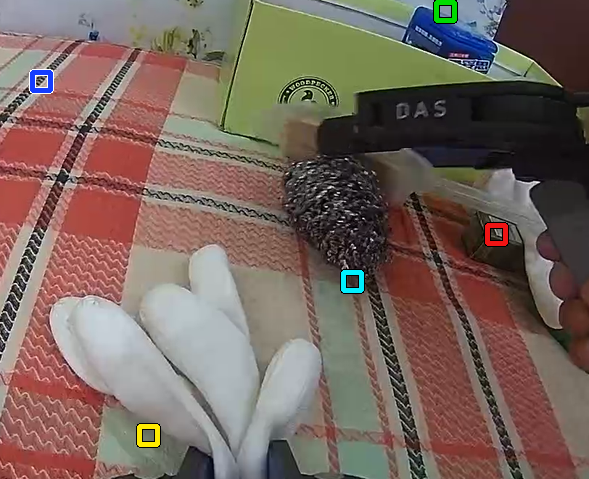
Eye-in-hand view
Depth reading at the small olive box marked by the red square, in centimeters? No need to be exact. 31 cm from the camera.
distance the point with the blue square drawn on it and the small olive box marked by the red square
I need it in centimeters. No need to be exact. About 30 cm apart.
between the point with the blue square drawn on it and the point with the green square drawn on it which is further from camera The point with the green square drawn on it is deeper.
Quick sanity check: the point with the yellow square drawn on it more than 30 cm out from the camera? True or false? False
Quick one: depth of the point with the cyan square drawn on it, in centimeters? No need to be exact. It's about 25 cm away.
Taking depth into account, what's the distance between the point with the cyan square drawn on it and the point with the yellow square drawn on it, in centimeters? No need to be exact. Estimated: 13 cm.
